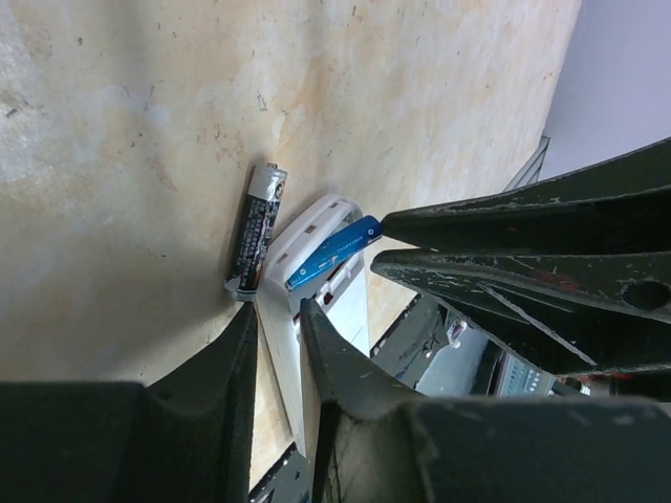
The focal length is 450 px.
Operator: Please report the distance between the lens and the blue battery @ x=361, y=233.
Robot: Somewhere near 168 mm.
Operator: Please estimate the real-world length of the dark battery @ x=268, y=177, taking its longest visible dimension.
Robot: Somewhere around 44 mm.
